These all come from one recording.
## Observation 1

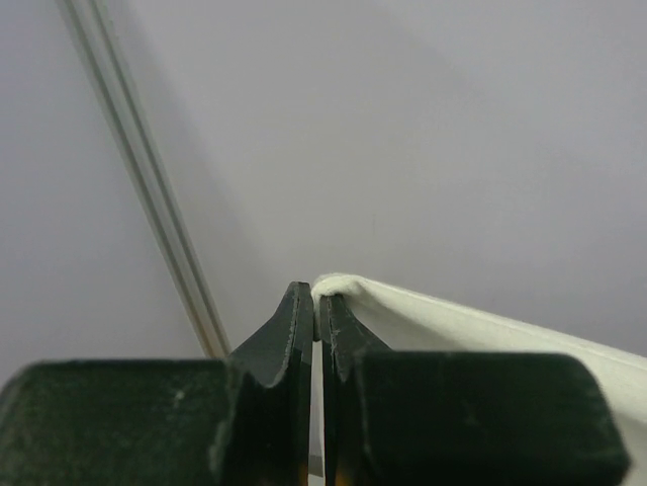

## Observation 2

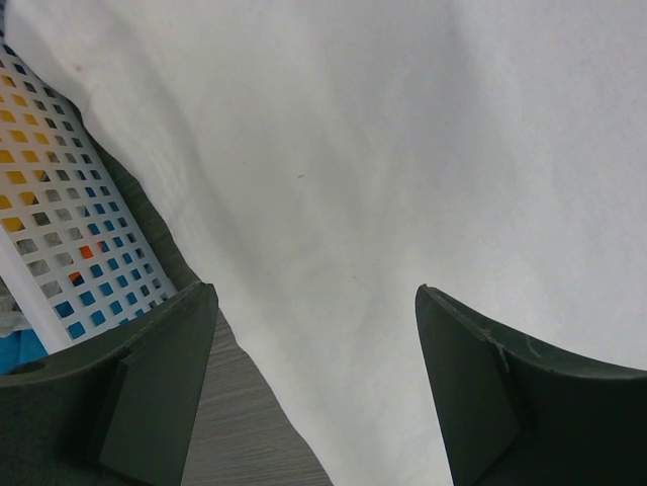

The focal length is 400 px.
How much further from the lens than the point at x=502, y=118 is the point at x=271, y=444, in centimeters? 10.6
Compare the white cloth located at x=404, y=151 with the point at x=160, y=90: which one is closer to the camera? white cloth located at x=404, y=151
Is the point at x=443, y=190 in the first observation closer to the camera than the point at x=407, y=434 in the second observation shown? No
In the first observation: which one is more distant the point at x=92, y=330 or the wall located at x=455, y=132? point at x=92, y=330
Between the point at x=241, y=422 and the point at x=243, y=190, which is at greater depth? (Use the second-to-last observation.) point at x=243, y=190
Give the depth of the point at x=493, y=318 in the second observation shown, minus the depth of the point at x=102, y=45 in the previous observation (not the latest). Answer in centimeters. -19.4
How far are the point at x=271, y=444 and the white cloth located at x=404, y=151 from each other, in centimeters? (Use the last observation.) 22.3
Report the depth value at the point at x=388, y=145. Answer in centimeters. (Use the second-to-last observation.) 37.1
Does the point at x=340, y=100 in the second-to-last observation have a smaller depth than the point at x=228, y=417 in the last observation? No
